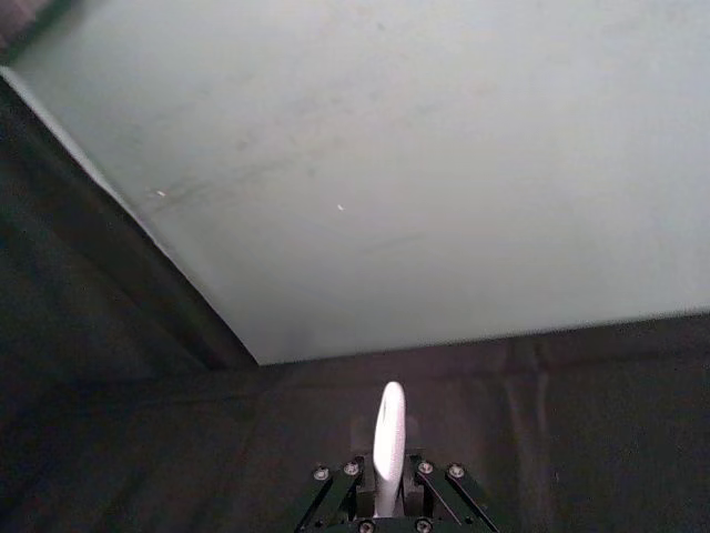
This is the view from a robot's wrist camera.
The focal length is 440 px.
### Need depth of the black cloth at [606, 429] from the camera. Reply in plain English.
Judging by eye, the black cloth at [606, 429] is 11.3 inches from the camera.

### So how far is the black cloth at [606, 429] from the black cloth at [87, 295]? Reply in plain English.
The real-world distance between the black cloth at [606, 429] and the black cloth at [87, 295] is approximately 34.0 inches.

